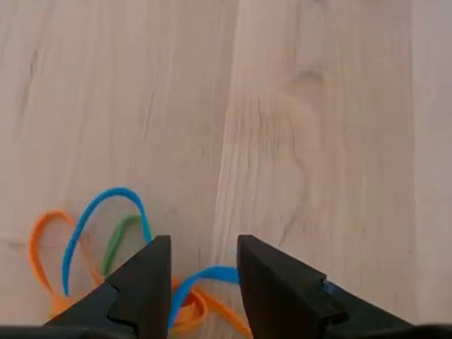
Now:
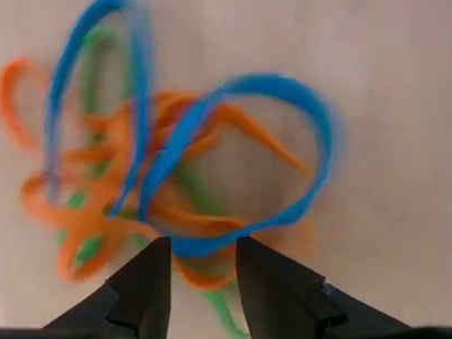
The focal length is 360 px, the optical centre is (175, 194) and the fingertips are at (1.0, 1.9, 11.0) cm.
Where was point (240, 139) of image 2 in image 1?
[217, 326]
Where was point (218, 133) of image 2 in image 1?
[202, 316]
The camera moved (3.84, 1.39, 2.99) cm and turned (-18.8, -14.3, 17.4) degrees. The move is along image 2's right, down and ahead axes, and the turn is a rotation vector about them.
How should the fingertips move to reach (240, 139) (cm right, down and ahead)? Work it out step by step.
In image 1: (217, 326)
Lens distortion: small
With the camera's turn undone = (217, 326) rotated by (18.8, 14.3, -17.4) degrees = (328, 176)
Shift in x = 328 - 240 = 88 px
Pixels from centre = 328 - 175 = 153 px
Depth = (focal length * move right - pixels from centre * move ahead) / shift = (360 * 3.84 - 153 * 2.99) / 88 = (1382.4 - 457.47) / 88 = 924.93 / 88 = 10.5 cm
Right of the camera = (x - centre x) * depth / focal length = (240 - 175) * 10.5 / 360 = 1.9 cm
Down from the camera = (y - centre y) * depth / focal length = (139 - 194) * 10.5 / 360 = -1.6 cm
From the fingertips = (right, down, depth) - fingertips = (1.9, -1.6, 10.5) - (1.0, 1.9, 11.0) = (0.9, -3.5, -0.5) cm
Would the fingertips close on that exact spot? no
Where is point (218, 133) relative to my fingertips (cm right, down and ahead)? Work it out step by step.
In image 1: (202, 316)
Lens distortion: small
With the camera's turn undone = (202, 316) rotated by (18.8, 14.3, -17.4) degrees = (310, 171)
Shift in x = 310 - 218 = 92 px
Pixels from centre = 310 - 175 = 135 px
Depth = (focal length * move right - pixels from centre * move ahead) / shift = (360 * 3.84 - 135 * 2.99) / 92 = (1382.4 - 403.65) / 92 = 978.75 / 92 = 10.6 cm
Right of the camera = (x - centre x) * depth / focal length = (218 - 175) * 10.6 / 360 = 1.3 cm
Down from the camera = (y - centre y) * depth / focal length = (133 - 194) * 10.6 / 360 = -1.8 cm
From the fingertips = (right, down, depth) - fingertips = (1.3, -1.8, 10.6) - (1.0, 1.9, 11.0) = (0.3, -3.7, -0.4) cm
Would the fingertips close on that exact spot? no
